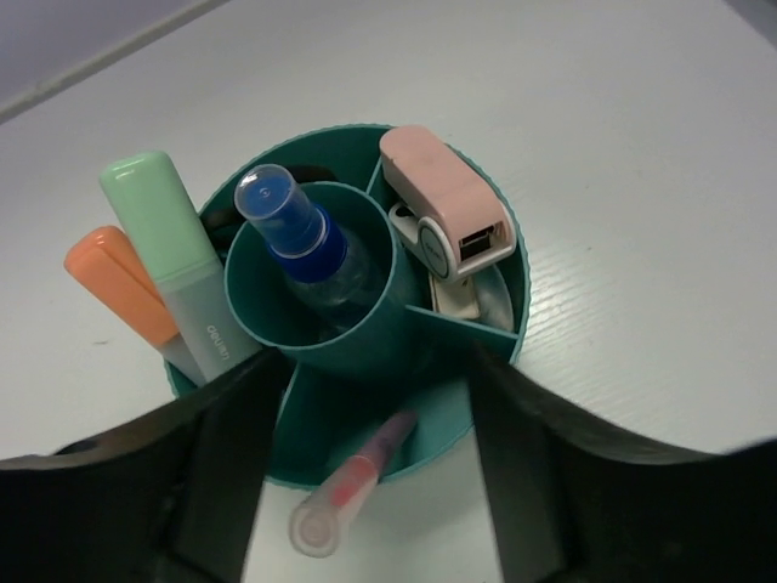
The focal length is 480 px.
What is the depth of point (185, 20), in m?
0.401
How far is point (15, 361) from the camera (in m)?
0.321
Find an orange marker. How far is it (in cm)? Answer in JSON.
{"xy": [103, 261], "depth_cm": 16.4}
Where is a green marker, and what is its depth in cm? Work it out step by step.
Location: (143, 188)
Endpoints: (151, 277), (211, 245)
Size in pixels = sqrt((211 - 151)^2 + (277 - 245)^2) = 68 px
Physical size: about 2.2 cm
Depth = focal length * physical size / size in pixels = 480 * 2.2 / 68 = 15.5 cm
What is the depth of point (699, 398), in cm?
22.7
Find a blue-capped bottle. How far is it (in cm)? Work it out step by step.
Location: (333, 273)
Endpoints: (283, 267), (330, 219)
Size in pixels = sqrt((330 - 283)^2 + (267 - 219)^2) = 67 px
Physical size: about 2.1 cm
Depth = focal length * physical size / size in pixels = 480 * 2.1 / 67 = 15.0 cm
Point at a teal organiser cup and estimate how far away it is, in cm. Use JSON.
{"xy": [392, 363], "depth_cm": 19.2}
